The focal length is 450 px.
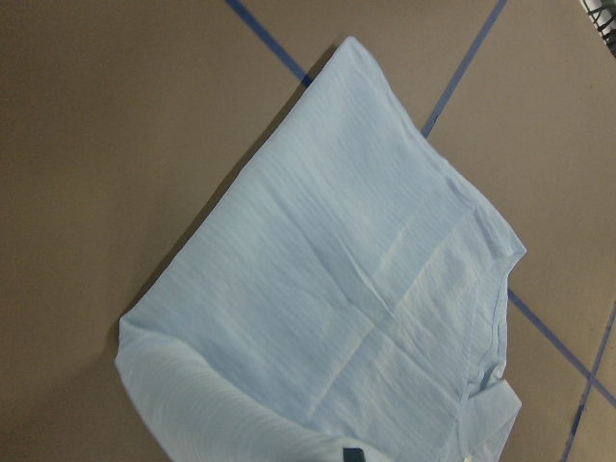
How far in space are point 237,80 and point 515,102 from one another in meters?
0.353

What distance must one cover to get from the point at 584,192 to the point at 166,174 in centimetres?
53.4

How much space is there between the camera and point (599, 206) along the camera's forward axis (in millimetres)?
601

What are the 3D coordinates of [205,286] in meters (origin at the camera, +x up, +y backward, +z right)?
(-0.039, -0.335, -0.077)

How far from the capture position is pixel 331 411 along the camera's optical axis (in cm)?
37.4

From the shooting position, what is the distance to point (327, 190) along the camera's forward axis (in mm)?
393

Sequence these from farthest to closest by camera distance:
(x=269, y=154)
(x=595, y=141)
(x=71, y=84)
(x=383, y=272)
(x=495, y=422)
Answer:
1. (x=595, y=141)
2. (x=495, y=422)
3. (x=383, y=272)
4. (x=269, y=154)
5. (x=71, y=84)

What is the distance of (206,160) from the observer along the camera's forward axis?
13.64 inches

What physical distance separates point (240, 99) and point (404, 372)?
0.284 metres

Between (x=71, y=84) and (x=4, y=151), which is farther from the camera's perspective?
(x=71, y=84)

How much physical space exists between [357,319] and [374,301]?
0.024m

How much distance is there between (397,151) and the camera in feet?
1.432

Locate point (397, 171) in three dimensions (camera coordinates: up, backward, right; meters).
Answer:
(0.060, -0.434, 0.087)

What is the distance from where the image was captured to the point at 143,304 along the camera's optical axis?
12.19 inches

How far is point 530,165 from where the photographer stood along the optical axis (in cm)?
54.0

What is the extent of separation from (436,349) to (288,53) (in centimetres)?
30.9

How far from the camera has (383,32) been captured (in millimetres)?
447

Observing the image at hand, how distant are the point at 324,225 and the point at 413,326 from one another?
0.435 ft

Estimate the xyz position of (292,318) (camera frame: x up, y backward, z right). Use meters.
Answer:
(-0.069, -0.368, -0.014)

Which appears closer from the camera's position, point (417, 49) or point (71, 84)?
point (71, 84)

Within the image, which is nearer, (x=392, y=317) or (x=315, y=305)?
(x=315, y=305)

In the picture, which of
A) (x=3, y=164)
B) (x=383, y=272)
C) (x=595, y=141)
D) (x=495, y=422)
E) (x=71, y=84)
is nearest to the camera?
(x=3, y=164)

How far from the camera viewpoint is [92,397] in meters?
0.292
